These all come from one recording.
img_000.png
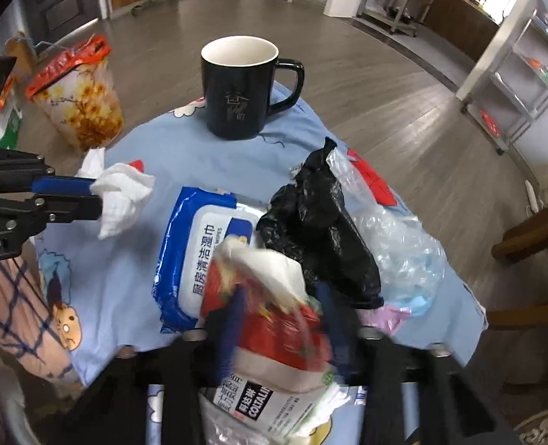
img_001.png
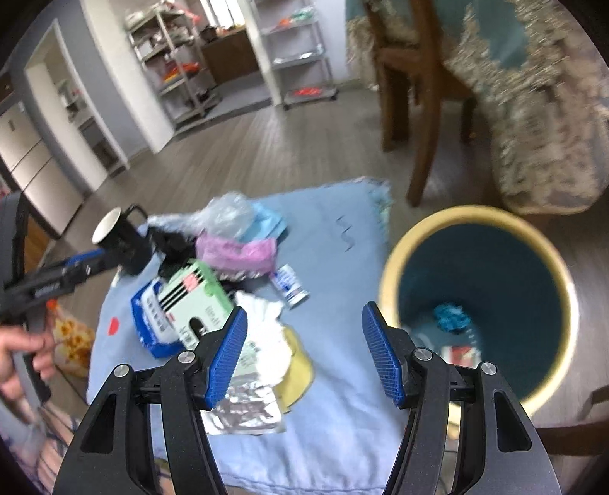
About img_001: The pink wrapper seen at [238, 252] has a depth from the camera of two hundred seventy-three millimetres.
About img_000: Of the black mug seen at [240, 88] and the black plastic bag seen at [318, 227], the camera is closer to the black plastic bag.
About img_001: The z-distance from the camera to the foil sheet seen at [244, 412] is one hundred ninety millimetres.
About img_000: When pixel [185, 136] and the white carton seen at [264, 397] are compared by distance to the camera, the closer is the white carton seen at [264, 397].
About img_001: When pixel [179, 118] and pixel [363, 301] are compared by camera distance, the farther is pixel [179, 118].
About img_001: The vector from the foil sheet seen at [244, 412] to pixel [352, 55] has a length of one thousand eight millimetres.
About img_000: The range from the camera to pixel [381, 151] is six hundred thirty-two millimetres.
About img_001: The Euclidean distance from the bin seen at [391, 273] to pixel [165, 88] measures two thousand four hundred thirty-nine millimetres.
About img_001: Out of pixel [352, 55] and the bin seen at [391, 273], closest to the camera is the bin seen at [391, 273].
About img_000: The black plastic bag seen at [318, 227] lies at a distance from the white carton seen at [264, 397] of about one hundred twenty-five millimetres.
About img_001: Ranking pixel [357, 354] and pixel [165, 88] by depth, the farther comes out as pixel [165, 88].
